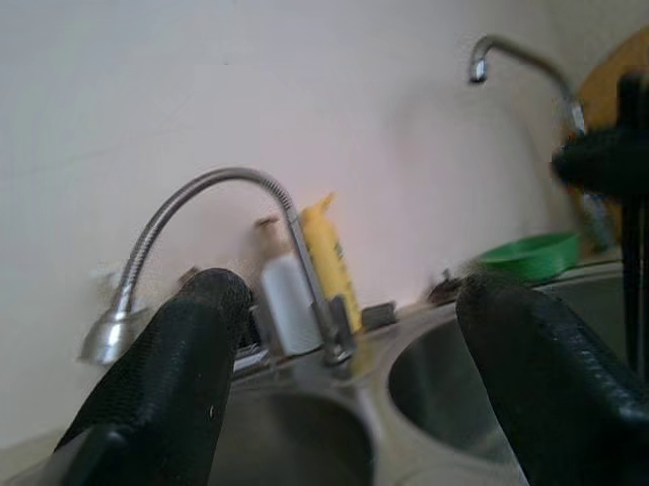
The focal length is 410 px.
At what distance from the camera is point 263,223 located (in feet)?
1.91

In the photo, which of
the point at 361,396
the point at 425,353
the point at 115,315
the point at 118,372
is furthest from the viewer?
the point at 425,353

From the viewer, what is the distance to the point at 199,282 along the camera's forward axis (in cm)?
8.8

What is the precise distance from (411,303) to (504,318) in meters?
0.58

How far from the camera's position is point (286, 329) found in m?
0.55

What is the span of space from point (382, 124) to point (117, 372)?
0.64m

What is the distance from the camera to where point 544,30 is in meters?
0.77

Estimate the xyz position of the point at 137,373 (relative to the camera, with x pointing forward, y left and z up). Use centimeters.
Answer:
(6.1, 2.8, -1.9)

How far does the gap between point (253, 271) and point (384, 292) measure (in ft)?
0.67

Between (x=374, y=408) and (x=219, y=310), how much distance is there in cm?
31.4

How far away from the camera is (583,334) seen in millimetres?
66

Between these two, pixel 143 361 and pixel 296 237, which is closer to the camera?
pixel 143 361

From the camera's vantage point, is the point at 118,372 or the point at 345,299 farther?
the point at 345,299

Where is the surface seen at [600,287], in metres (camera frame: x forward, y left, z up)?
(0.506, -0.342, -0.053)

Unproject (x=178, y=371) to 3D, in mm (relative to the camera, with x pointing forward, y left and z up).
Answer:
(62, 22, -19)

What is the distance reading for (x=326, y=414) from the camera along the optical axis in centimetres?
41.2

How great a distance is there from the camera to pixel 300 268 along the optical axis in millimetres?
531

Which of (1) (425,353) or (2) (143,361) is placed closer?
(2) (143,361)

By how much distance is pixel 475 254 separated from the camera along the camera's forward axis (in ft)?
2.23

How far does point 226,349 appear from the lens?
0.08m

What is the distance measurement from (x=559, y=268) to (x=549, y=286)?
31 millimetres

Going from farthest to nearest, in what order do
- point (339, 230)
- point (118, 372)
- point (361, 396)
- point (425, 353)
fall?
point (339, 230) → point (425, 353) → point (361, 396) → point (118, 372)

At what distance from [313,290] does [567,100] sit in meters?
0.51
